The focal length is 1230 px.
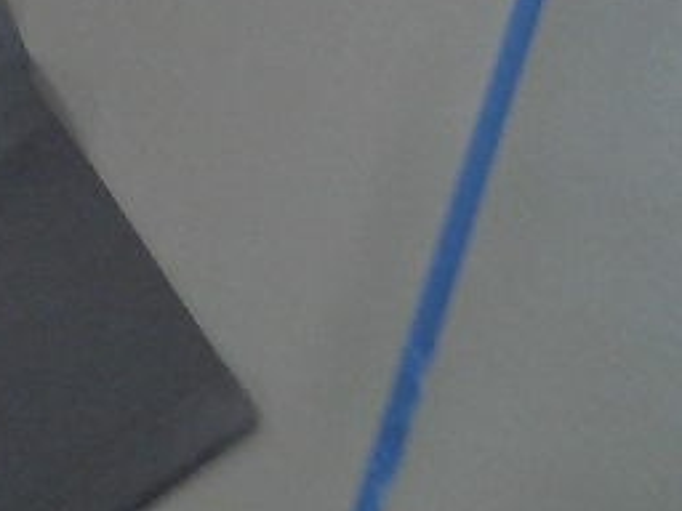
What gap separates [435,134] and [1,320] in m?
0.158

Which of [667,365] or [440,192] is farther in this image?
[440,192]

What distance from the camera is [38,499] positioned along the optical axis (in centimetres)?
39.5

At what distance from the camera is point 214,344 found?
15.87 inches

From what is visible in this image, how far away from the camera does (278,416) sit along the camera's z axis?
0.389 m

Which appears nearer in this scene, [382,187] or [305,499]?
[305,499]

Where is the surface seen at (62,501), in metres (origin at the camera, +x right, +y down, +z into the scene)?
(-0.087, 0.078, 0.393)

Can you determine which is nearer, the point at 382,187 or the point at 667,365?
the point at 667,365

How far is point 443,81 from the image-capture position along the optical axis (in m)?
0.423

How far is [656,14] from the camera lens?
1.363ft

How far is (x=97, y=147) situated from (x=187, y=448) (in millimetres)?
116

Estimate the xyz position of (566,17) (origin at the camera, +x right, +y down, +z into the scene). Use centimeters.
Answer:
(7.8, -8.2, 42.2)

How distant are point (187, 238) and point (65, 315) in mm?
48

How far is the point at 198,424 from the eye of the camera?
393mm

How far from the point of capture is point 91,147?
0.441 m

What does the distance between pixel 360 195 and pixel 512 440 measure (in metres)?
0.098

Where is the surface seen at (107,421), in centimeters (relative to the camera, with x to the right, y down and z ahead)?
(-7.4, 5.4, 40.0)

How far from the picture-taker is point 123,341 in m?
0.410

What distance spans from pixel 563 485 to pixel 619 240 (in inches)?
3.19

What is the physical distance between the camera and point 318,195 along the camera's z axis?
41.6cm

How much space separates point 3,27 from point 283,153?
0.123 meters
